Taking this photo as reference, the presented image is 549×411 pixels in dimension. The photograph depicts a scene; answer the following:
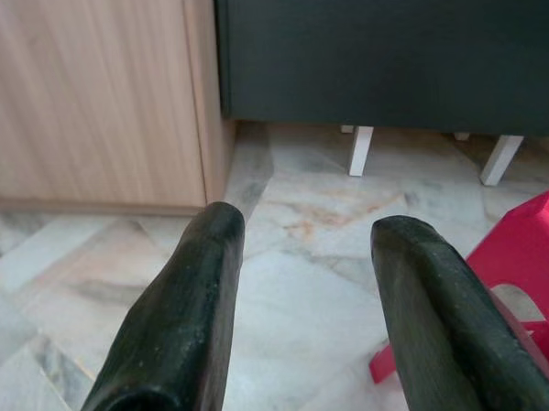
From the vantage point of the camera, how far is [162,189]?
80.0cm

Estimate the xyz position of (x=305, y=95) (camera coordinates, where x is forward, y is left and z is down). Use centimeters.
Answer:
(83.1, -6.9, -24.4)

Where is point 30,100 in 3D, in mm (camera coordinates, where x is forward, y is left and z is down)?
(659, 428, -185)

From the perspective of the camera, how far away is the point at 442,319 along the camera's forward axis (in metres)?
0.062

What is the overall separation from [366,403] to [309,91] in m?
0.627

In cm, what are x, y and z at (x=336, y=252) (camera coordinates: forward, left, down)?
(87.6, -14.6, 11.0)

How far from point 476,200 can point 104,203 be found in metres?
0.968

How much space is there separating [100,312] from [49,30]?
1.660ft

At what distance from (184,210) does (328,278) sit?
1.172ft

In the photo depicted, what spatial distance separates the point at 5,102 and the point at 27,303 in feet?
1.263

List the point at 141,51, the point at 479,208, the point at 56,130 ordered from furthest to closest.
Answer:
the point at 479,208 → the point at 56,130 → the point at 141,51

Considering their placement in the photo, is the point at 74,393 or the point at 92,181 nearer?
the point at 74,393

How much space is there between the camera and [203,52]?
64.1 cm

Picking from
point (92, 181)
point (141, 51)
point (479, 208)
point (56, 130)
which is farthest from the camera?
point (479, 208)

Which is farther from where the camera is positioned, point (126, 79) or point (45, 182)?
point (45, 182)

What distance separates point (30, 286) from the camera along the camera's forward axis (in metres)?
0.770

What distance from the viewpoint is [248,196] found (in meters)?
1.007

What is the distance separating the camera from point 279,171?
1.093m

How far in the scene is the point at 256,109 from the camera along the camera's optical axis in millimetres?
855

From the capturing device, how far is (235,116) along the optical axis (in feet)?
2.850

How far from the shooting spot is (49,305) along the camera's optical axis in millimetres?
743

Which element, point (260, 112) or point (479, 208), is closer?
point (260, 112)

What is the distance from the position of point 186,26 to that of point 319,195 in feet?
1.900
